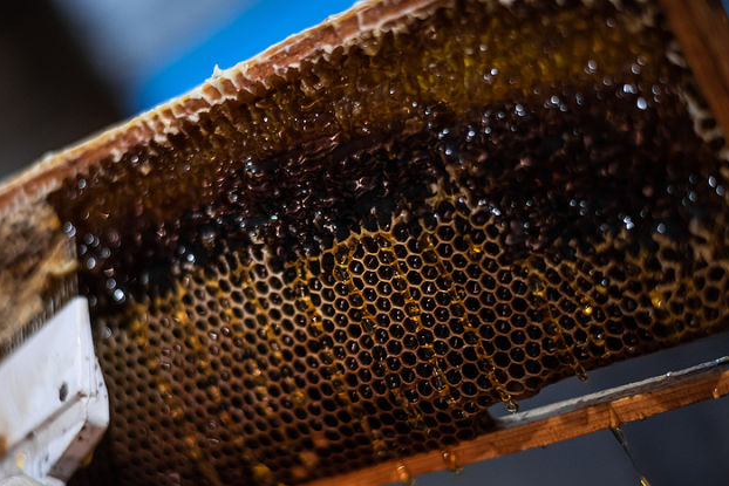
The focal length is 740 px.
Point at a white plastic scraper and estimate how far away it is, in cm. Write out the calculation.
Location: (46, 402)
Edges: (22, 472), (79, 296)
Apparent size = √((79 − 22)² + (472 − 296)²) = 185 px
Actual size ≈ 6.8 cm
Depth = focal length × actual size / apparent size = 740 × 6.8 / 185 = 27.2 cm
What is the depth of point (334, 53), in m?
0.23
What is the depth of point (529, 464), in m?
0.28
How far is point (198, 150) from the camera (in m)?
0.26
